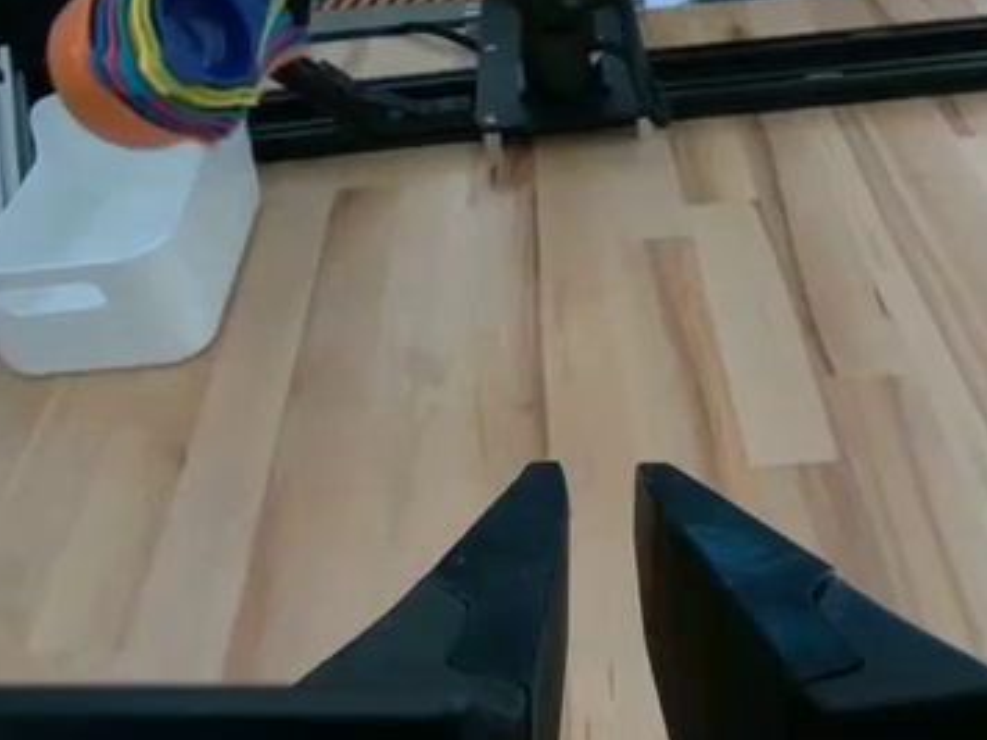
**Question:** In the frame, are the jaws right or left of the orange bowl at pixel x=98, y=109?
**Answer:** right

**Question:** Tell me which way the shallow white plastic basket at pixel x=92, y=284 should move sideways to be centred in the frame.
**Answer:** right

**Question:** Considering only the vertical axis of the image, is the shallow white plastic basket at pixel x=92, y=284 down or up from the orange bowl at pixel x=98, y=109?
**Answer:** down

